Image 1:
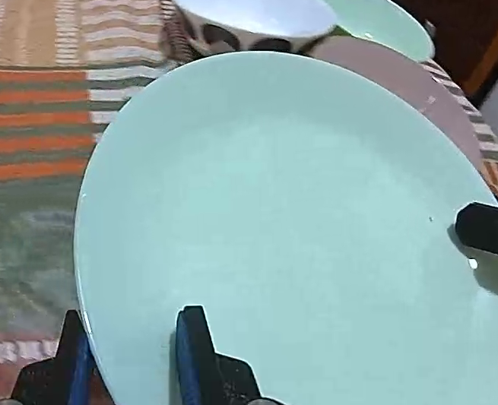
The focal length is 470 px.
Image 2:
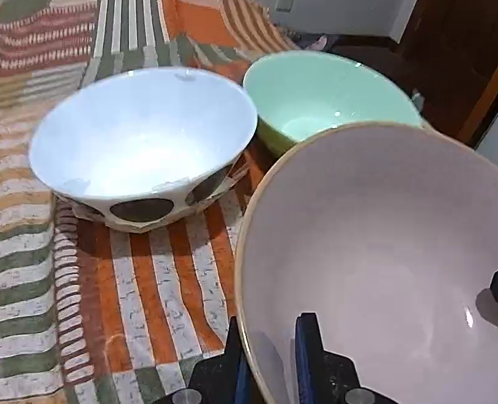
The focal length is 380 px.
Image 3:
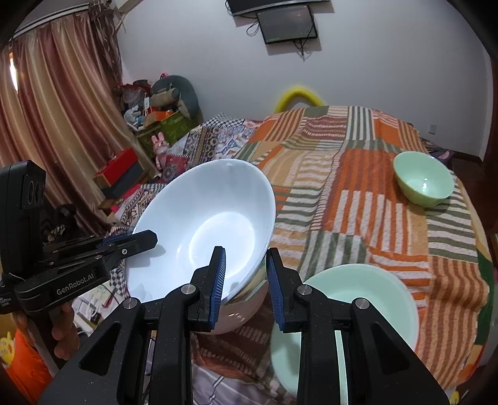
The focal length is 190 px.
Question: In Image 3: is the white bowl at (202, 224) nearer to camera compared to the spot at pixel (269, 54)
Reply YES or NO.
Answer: YES

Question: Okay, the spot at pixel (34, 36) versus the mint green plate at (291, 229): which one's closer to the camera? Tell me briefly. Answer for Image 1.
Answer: the mint green plate at (291, 229)

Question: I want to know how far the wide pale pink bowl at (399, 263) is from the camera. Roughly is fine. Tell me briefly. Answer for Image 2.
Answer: 165 millimetres, roughly.

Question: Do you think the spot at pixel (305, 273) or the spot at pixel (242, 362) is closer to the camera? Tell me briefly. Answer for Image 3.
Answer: The spot at pixel (242, 362).

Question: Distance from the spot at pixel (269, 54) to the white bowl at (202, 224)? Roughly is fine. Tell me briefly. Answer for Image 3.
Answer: Looks like 1504 millimetres.

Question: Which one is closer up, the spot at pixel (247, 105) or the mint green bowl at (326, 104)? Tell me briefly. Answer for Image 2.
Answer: Closer: the spot at pixel (247, 105)

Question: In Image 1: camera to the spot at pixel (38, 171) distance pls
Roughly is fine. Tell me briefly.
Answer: 268 millimetres.

